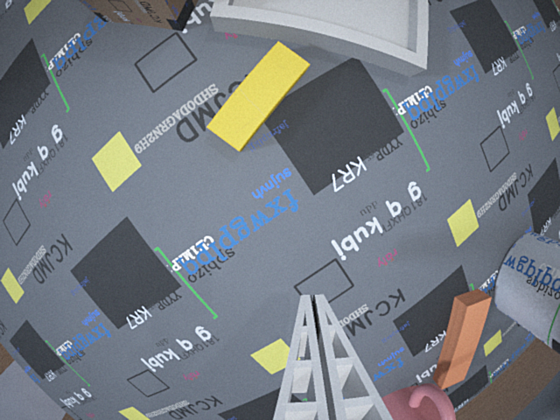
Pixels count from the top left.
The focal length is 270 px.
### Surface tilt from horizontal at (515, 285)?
90 deg.

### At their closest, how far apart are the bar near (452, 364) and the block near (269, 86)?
0.176 meters.

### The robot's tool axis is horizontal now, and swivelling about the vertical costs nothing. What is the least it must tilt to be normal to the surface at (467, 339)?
90 deg.

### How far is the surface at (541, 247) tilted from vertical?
0 deg.

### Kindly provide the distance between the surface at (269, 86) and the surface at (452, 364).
0.232 meters.

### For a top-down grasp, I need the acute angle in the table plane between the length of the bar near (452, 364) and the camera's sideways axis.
85 deg.

